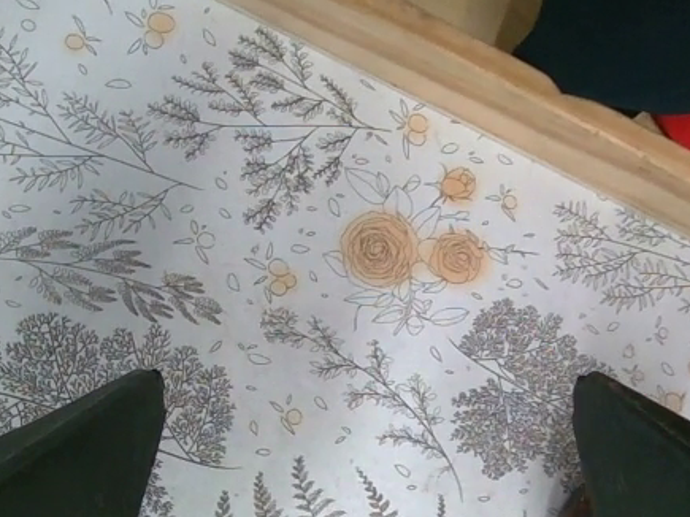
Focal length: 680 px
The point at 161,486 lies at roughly 12.1 in from the camera.
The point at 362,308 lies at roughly 13.3 in from the camera.
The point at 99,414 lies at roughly 4.6 in from the camera.
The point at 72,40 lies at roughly 13.5 in from the camera.
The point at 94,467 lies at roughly 4.5 in from the camera.
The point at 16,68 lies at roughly 13.2 in from the camera.
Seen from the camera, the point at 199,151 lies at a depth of 13.4 in.
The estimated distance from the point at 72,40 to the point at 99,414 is 10.9 in.
